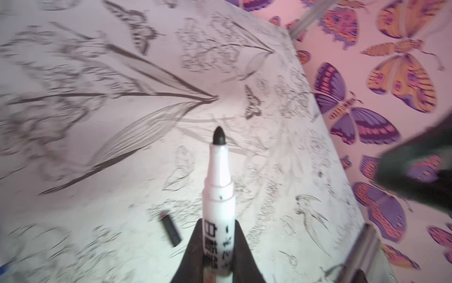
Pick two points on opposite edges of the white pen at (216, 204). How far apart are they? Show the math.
Real size ≈ 1.4 cm
Endpoints: (202, 204), (235, 204)
Size in the image = 235 − 202 = 33 px
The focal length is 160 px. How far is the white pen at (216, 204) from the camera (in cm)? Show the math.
Depth = focal length × real size ÷ size in the image = 160 × 1.4 ÷ 33 = 6.8 cm
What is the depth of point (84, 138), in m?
0.185
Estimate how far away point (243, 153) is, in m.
0.315
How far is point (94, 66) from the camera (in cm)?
21.3
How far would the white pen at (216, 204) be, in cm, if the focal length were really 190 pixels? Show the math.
Depth = focal length × real size ÷ size in the image = 190 × 1.4 ÷ 33 = 8.1 cm
